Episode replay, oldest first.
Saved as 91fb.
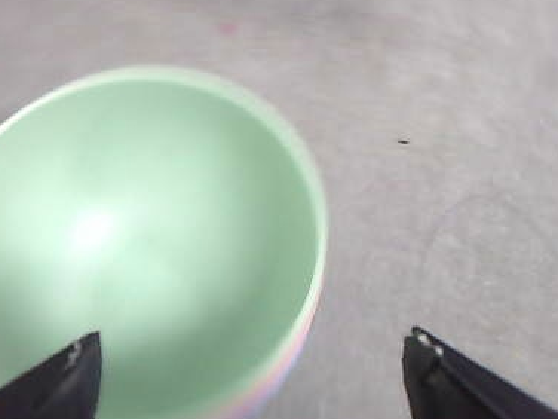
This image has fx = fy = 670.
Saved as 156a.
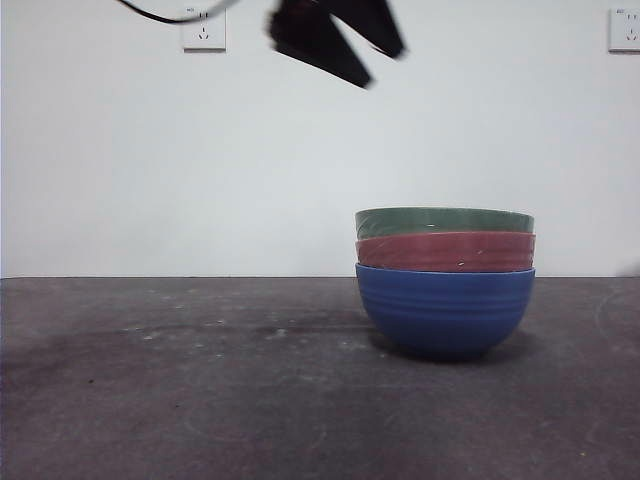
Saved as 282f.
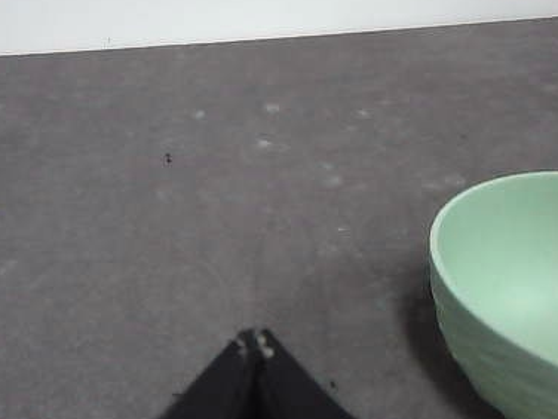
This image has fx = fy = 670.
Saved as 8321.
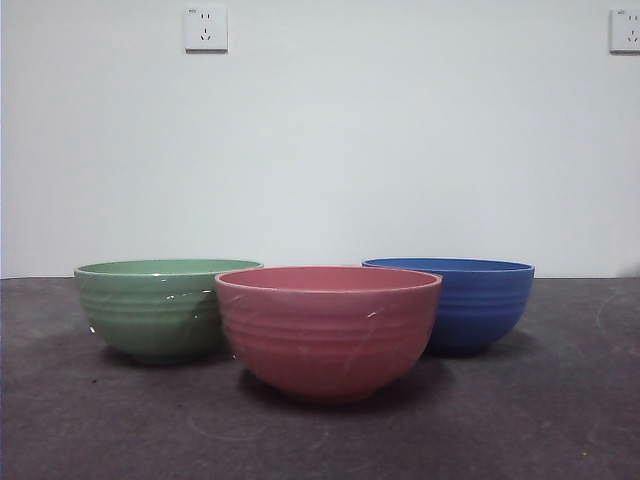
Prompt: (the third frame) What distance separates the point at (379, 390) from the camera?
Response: The camera is 321 millimetres from the point at (379, 390).

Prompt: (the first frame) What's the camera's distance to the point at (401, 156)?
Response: I'd say 367 millimetres.

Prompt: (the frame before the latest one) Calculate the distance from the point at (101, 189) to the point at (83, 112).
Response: That's roughly 154 millimetres.

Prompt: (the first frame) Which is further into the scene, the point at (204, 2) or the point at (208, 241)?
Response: The point at (204, 2) is further away.

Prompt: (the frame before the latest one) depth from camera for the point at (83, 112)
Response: 611 millimetres, roughly.

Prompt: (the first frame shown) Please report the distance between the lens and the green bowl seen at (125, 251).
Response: The green bowl seen at (125, 251) sits about 314 millimetres away.

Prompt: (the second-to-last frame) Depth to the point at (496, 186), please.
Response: 335 millimetres from the camera.

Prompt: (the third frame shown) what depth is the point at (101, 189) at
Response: Depth: 486 millimetres.

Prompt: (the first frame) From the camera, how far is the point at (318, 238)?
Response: That's 278 millimetres.

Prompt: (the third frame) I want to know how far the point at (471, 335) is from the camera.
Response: The point at (471, 335) sits about 260 millimetres away.

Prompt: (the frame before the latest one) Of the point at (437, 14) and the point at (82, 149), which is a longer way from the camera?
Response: My answer is the point at (437, 14).

